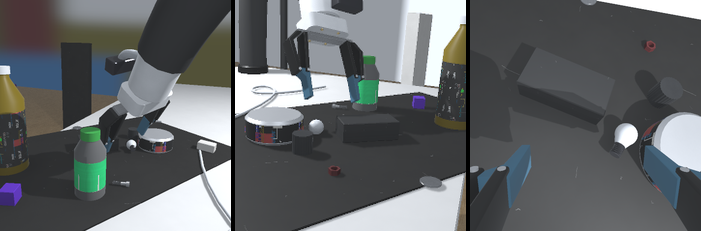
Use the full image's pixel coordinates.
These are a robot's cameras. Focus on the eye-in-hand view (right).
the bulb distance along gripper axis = 0.038 m
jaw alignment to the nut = 0.095 m right, 0.103 m up
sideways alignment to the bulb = 0.038 m right
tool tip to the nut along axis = 0.135 m
